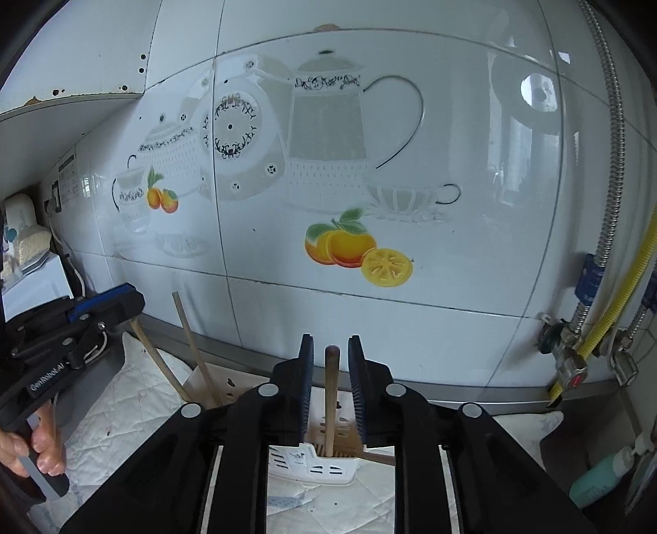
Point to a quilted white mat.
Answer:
(122, 406)

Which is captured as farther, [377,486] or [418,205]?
[377,486]

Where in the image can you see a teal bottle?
[599, 481]

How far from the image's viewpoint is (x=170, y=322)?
0.360 metres

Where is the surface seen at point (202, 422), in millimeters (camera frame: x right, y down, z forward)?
(-38, 43, 61)

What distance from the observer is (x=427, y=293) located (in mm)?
224

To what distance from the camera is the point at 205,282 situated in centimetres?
29.2

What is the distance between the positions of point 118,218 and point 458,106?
461 mm

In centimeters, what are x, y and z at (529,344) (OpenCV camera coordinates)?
(23.2, 7.4, 21.4)

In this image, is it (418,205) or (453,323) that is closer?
(418,205)

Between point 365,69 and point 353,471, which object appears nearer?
point 365,69

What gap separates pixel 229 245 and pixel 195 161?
0.102 meters

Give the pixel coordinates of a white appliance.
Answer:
(32, 283)

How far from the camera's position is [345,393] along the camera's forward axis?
0.238 meters

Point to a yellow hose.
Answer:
(624, 295)

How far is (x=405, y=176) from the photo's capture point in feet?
0.603

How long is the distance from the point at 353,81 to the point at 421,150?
80 mm

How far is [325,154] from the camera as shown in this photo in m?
0.192

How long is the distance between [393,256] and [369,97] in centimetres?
13.8

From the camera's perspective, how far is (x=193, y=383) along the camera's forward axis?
0.233m

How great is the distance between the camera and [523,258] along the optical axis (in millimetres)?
181
